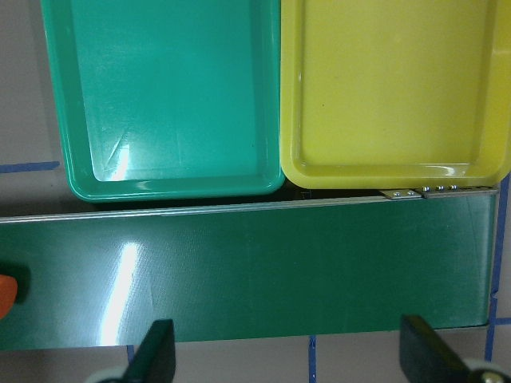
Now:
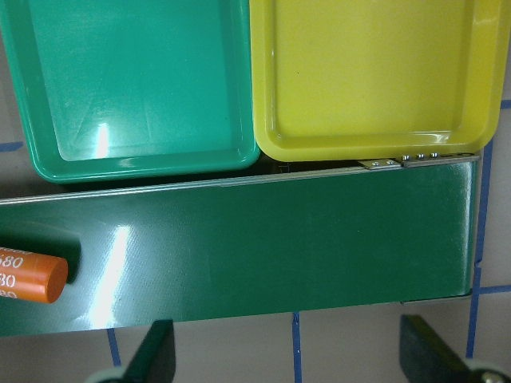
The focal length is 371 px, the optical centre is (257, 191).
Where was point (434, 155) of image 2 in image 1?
[454, 187]
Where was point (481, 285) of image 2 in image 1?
[497, 316]
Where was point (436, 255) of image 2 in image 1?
[454, 285]
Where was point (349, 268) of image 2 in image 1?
[368, 294]
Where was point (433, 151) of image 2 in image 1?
[452, 183]
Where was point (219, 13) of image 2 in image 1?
[251, 48]
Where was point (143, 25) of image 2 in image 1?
[179, 58]
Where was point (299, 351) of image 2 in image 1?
[314, 376]
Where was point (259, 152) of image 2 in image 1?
[284, 179]
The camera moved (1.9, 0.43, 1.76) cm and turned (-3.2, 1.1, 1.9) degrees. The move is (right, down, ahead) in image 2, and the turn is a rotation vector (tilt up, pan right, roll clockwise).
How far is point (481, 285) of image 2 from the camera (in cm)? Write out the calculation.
Same point in image 1: (497, 316)
Lens distortion: small
With the camera's turn undone = (497, 316) rotated by (3.2, -1.1, -1.9) degrees = (487, 284)
Parallax in x = 487 - 481 = 6 px, too small to triangulate
Depth by eye ~ 48.4 cm
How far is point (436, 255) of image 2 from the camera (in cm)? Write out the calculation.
Same point in image 1: (454, 285)
Lens distortion: small
With the camera's turn undone = (454, 285) rotated by (3.2, -1.1, -1.9) degrees = (445, 256)
Parallax in x = 445 - 436 = 9 px, too small to triangulate
Depth by eye ~ 39.4 cm
